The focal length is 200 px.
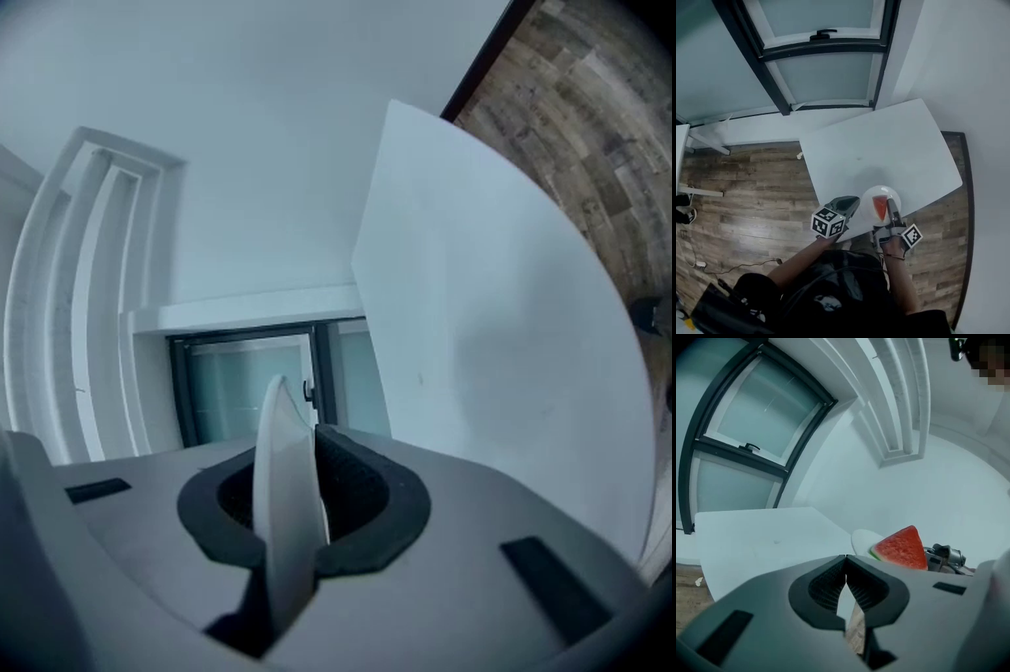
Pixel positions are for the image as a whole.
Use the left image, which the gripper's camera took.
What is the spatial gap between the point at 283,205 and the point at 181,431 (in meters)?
1.38

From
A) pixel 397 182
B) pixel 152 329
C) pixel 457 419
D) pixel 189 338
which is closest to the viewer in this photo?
pixel 457 419

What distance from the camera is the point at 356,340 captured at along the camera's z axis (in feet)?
3.89

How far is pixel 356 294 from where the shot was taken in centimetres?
82.5

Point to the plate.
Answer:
(285, 505)

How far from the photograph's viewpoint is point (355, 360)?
1.18 m

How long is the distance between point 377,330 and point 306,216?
620mm

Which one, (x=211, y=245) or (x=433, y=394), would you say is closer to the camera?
(x=433, y=394)

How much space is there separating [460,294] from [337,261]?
0.64 m

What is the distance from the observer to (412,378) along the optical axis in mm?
458

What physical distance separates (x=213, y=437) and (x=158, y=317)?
0.78m

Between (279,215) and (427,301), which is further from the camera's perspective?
(279,215)

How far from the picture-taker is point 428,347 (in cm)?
38.7

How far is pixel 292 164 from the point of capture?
2.704 feet

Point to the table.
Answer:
(504, 329)

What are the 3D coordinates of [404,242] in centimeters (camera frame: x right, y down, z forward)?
(15.5, -20.4, 40.7)

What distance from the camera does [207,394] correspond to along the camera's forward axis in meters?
1.00

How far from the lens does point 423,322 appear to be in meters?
0.40

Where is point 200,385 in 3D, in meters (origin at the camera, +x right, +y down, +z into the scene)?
(-0.787, 0.299, 0.995)
